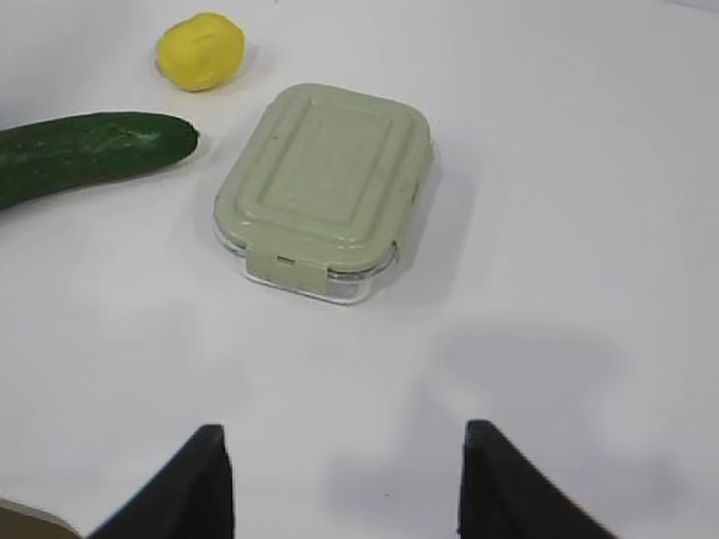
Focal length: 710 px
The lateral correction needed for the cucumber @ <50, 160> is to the left.
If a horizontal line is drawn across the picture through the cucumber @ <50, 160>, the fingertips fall below it.
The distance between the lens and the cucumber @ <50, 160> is 43 cm.
